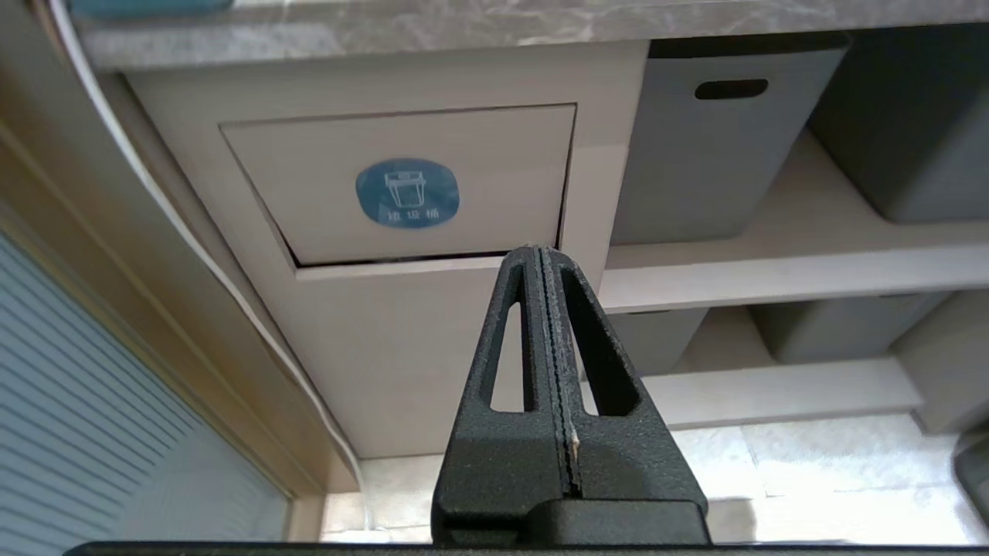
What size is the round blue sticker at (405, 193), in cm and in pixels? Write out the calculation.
True span ≈ 9.5 cm
Endpoints: (357, 193), (458, 193)
Apparent span = 458 − 357 = 101 px
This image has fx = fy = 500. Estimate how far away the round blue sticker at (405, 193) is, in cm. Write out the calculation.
Depth = focal length × true span ÷ apparent span = 500 × 9.5 ÷ 101 = 47.0 cm
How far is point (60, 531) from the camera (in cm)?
39.9
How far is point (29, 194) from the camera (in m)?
0.347
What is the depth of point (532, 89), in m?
0.396
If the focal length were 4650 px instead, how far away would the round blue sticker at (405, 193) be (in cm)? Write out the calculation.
Depth = focal length × true span ÷ apparent span = 4650 × 9.5 ÷ 101 = 437.4 cm
